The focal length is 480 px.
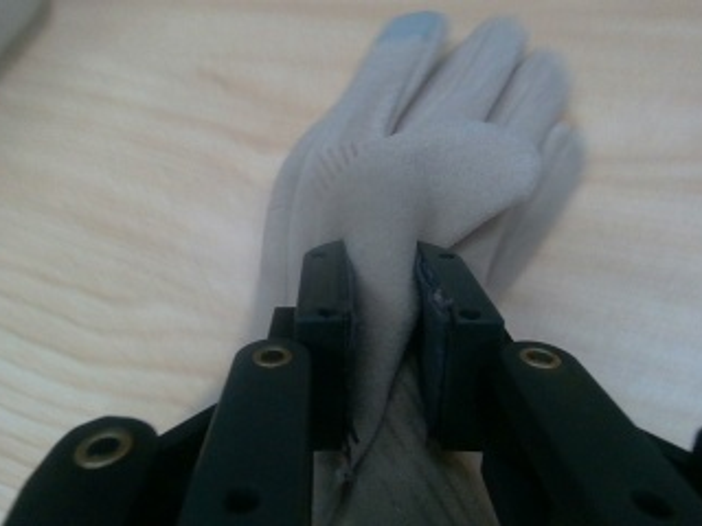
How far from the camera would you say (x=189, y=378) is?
127mm

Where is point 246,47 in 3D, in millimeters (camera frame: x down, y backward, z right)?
(-87, -190, -42)

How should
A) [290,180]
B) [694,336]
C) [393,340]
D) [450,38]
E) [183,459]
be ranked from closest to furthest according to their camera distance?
[183,459] < [393,340] < [694,336] < [290,180] < [450,38]

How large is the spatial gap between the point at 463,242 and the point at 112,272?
10.7 centimetres

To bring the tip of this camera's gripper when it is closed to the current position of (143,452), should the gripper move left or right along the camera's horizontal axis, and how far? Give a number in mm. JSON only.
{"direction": "left", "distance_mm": 28}

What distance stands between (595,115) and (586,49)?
3.1 centimetres

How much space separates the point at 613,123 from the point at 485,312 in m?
0.10

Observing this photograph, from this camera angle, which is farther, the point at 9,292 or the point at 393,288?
the point at 9,292

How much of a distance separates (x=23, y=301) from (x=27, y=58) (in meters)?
0.13

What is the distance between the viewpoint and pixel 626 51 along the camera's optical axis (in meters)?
0.16

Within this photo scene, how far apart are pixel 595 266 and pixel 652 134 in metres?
0.05

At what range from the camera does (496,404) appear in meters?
0.07

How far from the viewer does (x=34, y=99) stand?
193 millimetres

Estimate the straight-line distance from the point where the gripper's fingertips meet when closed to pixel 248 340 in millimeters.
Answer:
38

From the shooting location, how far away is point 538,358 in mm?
73

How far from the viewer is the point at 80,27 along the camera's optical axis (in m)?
0.21

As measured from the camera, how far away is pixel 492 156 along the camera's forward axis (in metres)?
0.10

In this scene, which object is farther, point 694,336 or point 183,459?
point 694,336

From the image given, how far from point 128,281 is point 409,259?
9.4 centimetres

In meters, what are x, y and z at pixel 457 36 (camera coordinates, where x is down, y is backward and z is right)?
(-0.083, -0.176, 0.039)

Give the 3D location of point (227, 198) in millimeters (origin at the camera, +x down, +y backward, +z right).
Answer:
(-21, -155, -41)

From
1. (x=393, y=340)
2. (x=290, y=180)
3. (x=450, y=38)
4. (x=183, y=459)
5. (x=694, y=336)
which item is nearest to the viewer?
(x=183, y=459)

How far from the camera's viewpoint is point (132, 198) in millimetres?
160

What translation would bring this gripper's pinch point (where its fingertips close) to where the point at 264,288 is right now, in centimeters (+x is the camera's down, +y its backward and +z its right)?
(0.1, -1.9, -2.8)

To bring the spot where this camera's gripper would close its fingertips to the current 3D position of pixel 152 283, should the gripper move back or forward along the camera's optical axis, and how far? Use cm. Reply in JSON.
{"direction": "forward", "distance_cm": 3.1}

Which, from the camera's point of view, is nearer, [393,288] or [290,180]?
[393,288]

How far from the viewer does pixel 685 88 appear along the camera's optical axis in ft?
0.50
